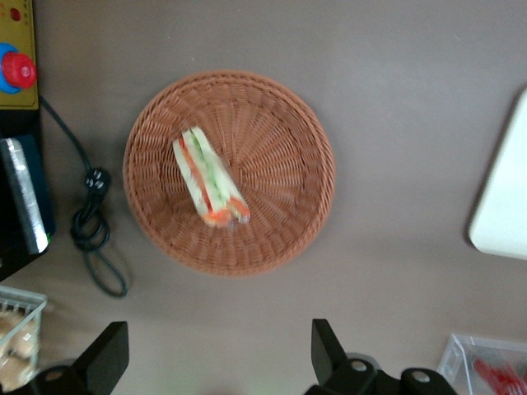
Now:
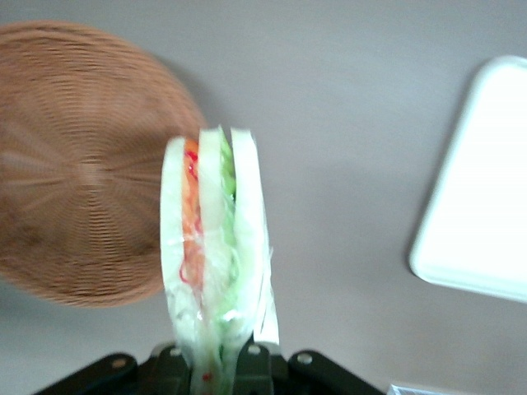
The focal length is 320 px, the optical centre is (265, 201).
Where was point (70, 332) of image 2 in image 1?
[200, 302]
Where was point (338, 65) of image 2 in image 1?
[416, 90]
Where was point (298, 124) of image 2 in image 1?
[385, 135]
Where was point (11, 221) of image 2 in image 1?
[171, 215]
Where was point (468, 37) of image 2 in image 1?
[515, 65]
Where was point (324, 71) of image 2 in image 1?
[405, 95]
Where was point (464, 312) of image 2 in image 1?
[511, 276]
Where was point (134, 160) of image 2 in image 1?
[264, 166]
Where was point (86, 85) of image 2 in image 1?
[233, 112]
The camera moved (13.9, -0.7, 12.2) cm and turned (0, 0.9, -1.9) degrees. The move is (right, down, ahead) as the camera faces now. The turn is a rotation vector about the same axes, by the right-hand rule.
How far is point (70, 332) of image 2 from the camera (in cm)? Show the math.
Same point in image 1: (200, 302)
Lens distortion: small
Without the rotation = (200, 302) rotated by (0, -0.9, 1.9) degrees = (191, 300)
Shift in x = 191 − 70 = 121 px
Pixels from centre = 191 − 265 = -74 px
Depth = (focal length × move right − pixels from centre × move ahead) / shift = (320 × 13.9 − (-74) × 12.2) / 121 = (4448 − (-902.8)) / 121 = 5350.8 / 121 = 44.2 cm
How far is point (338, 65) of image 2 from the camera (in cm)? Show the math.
Same point in image 1: (416, 90)
Lens distortion: small
Without the rotation = (416, 90) rotated by (0, -0.9, 1.9) degrees = (413, 96)
Shift in x = 413 − 338 = 75 px
Pixels from centre = 413 − 265 = 148 px
Depth = (focal length × move right − pixels from centre × move ahead) / shift = (320 × 13.9 − 148 × 12.2) / 75 = (4448 − 1805.6) / 75 = 2642.4 / 75 = 35.2 cm
